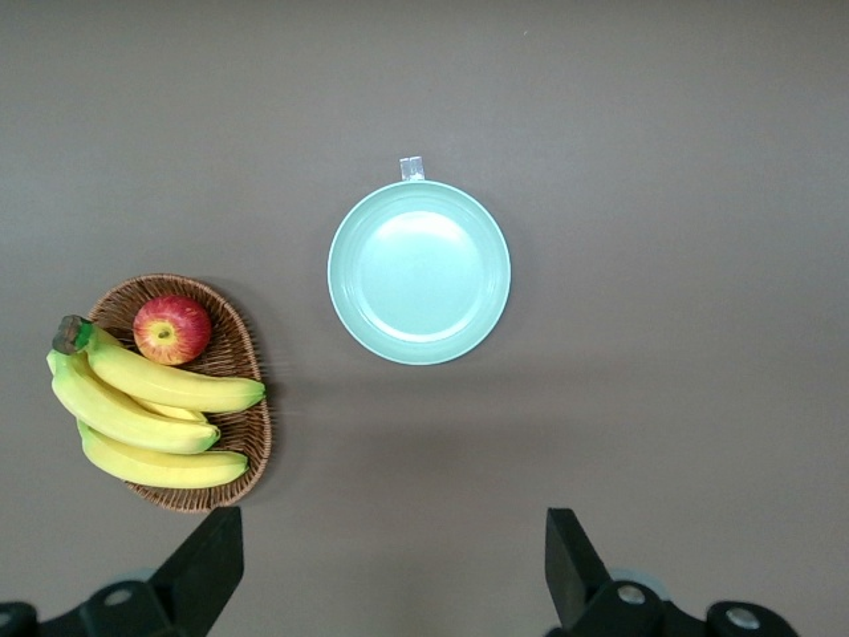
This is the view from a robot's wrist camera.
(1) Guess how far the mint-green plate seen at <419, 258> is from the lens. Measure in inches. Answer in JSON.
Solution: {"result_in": 22.3}
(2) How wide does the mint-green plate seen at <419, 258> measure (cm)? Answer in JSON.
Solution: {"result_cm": 19.6}
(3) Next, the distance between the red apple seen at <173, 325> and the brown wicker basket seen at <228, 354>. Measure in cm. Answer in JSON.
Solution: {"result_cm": 7.5}
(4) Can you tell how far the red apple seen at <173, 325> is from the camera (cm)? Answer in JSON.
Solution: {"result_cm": 53.3}
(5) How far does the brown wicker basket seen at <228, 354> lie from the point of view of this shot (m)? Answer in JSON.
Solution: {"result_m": 0.589}
